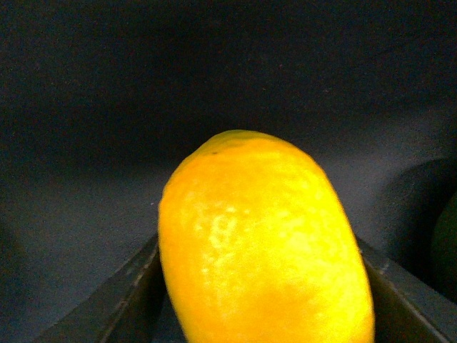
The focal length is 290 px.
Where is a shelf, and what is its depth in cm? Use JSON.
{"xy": [215, 71], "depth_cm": 13.2}
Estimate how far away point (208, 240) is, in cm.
6.5
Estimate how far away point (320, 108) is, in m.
0.13
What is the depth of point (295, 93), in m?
0.13
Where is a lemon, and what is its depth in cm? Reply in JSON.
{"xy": [264, 243], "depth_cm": 6.3}
